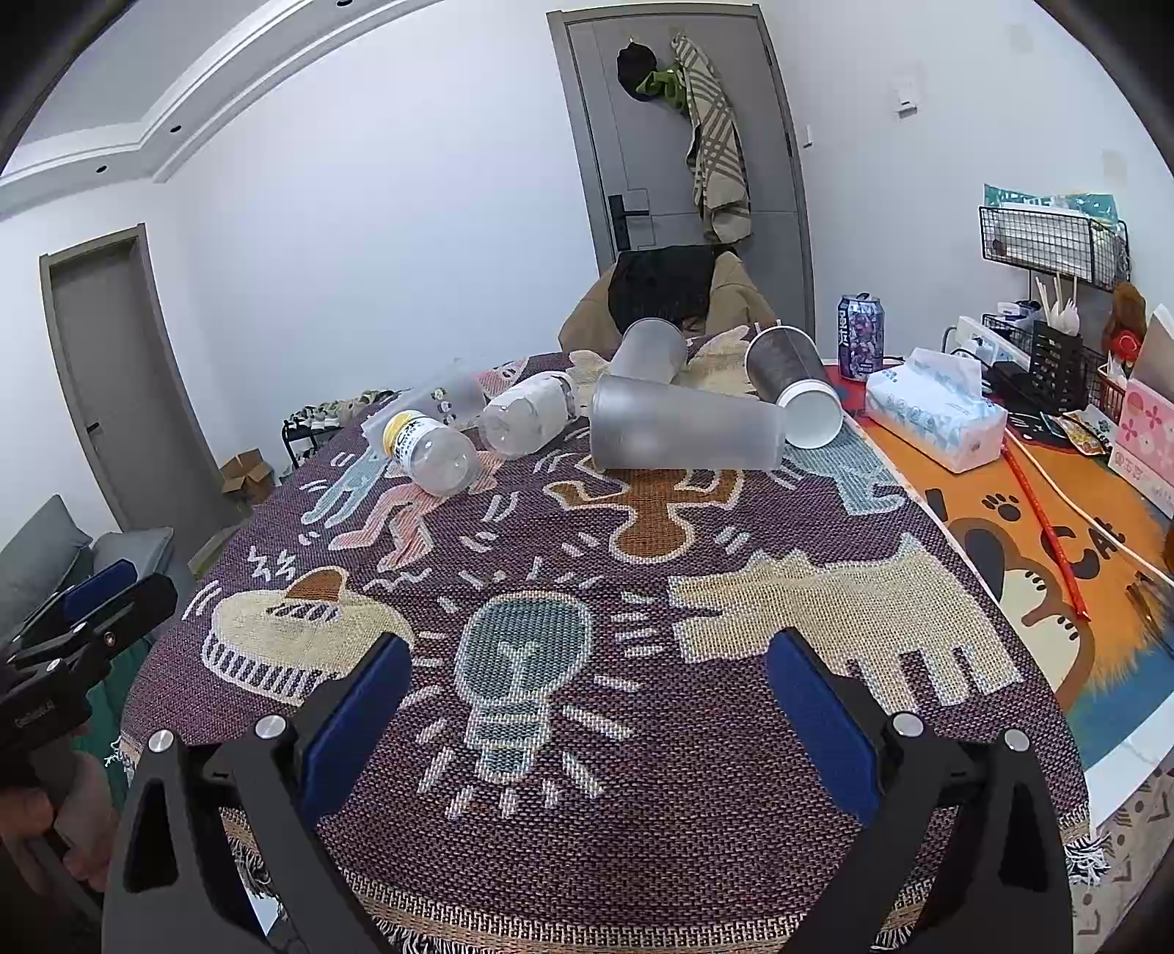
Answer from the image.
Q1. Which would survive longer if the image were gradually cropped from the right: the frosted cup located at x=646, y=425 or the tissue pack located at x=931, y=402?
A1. the frosted cup

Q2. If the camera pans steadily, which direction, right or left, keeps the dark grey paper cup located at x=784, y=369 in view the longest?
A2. right

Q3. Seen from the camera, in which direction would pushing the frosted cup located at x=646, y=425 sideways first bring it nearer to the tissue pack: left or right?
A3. right

